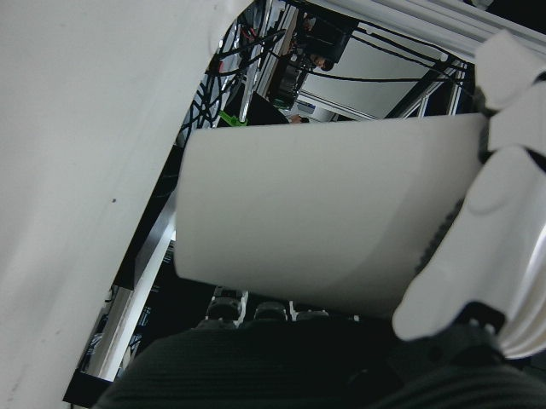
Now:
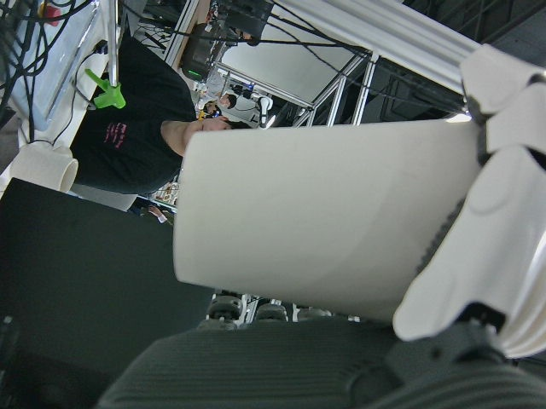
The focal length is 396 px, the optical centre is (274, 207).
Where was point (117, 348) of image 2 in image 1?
hidden
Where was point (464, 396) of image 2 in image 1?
on the gripper
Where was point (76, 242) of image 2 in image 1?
hidden
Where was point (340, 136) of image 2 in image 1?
moved
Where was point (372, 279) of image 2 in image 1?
moved
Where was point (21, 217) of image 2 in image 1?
hidden
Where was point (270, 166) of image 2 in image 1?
moved
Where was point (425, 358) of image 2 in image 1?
on the gripper
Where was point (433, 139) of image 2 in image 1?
moved
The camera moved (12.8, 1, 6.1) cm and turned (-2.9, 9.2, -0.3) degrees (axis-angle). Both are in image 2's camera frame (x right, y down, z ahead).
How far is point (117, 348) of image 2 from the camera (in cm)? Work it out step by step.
In image 1: hidden, so can't triangulate
Depth by eye ≈ 51.8 cm
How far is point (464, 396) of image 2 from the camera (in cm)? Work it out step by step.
In image 1: it moves with the camera, so can't triangulate
Depth by eye ≈ 7.1 cm
